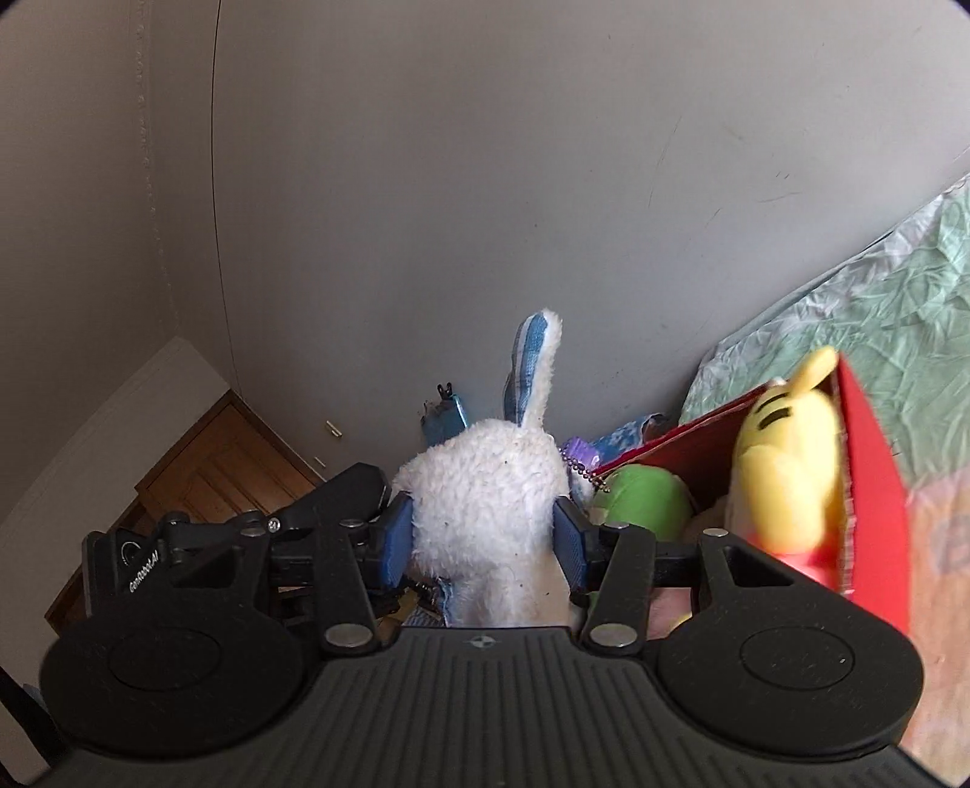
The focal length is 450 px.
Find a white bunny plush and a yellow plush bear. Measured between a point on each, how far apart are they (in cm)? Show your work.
White bunny plush: at (483, 491), depth: about 12.9 cm
Yellow plush bear: at (786, 477), depth: about 14.1 cm
Offset in the image plane: about 11.4 cm
Depth offset = 14.1 - 12.9 = 1.2 cm
Total distance = sqrt(offset in the image plane^2 + depth offset^2) = sqrt(11.4^2 + 1.2^2) = 11.5 cm
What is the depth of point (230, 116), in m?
0.83
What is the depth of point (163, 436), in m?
2.23
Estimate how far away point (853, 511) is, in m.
0.13
